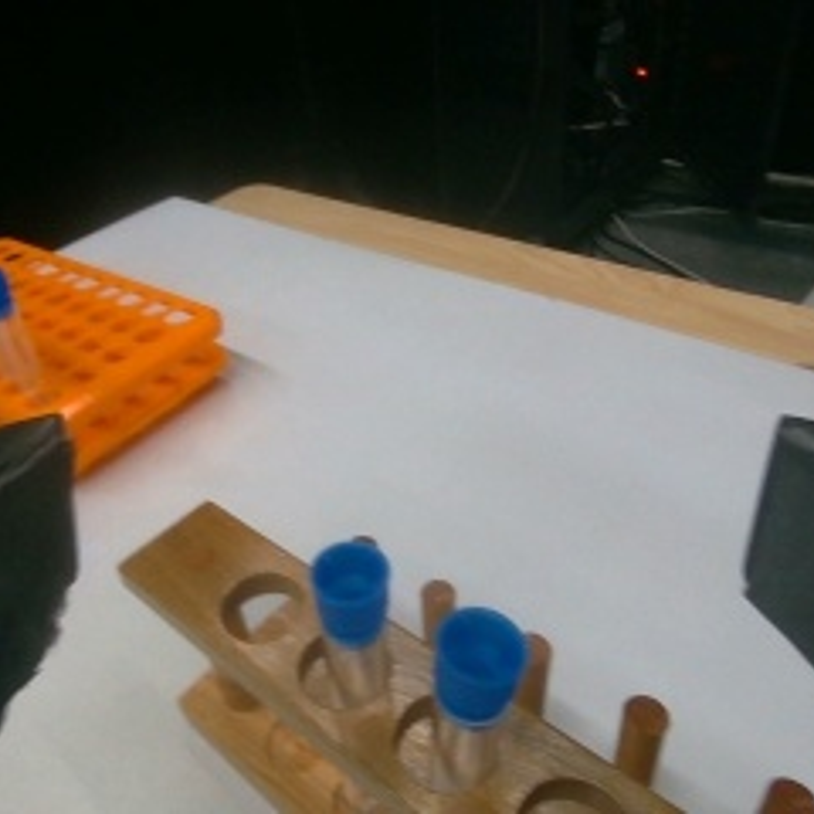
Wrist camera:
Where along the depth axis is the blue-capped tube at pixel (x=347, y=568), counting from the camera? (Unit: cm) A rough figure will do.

Approximately 15 centimeters.

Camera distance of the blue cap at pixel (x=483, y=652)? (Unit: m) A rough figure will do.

0.13 meters.

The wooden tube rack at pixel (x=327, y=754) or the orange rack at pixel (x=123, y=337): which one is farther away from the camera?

Farther: the orange rack

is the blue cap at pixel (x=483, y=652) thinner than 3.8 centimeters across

yes

